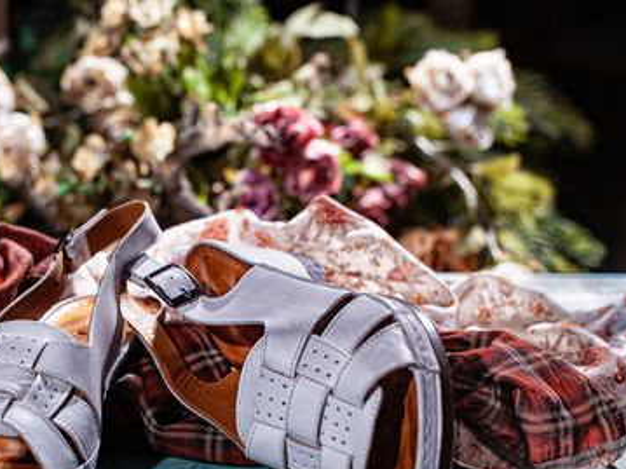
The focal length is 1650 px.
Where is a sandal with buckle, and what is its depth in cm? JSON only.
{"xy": [311, 375], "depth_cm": 78.1}
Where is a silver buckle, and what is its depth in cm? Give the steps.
Position in the image: (182, 290)
Edges: (143, 276), (201, 295)
Apparent span = sqrt((201 - 143)^2 + (295 - 276)^2) = 61 px
Physical span ≈ 3.2 cm
Distance = focal length * physical span / apparent span = 1650 * 3.2 / 61 = 86.6 cm
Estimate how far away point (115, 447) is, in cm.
87.1
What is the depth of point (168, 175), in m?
1.169
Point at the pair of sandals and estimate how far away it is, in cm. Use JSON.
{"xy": [272, 396], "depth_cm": 79.3}
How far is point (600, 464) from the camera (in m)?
0.832
